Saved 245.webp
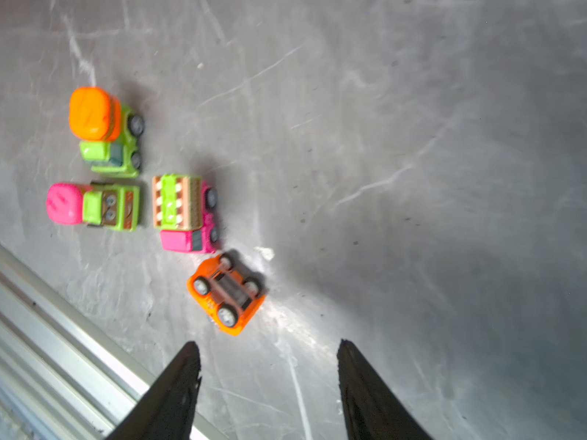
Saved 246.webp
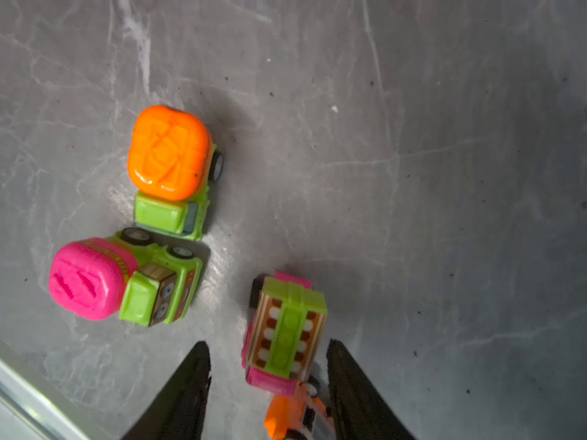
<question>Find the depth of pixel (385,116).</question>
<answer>About 117 mm</answer>
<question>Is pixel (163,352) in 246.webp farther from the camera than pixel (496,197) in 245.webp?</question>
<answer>No</answer>
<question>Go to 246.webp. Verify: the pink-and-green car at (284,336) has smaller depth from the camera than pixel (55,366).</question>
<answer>Yes</answer>
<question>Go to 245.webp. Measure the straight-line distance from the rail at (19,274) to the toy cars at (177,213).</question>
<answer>About 185 mm</answer>
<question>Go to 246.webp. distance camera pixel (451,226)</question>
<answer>About 127 mm</answer>
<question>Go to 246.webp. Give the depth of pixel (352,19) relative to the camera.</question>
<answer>About 109 mm</answer>
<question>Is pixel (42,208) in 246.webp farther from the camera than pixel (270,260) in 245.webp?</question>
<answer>No</answer>
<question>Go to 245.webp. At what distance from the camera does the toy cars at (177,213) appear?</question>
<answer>About 133 mm</answer>
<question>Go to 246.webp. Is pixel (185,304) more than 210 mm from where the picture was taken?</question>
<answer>No</answer>
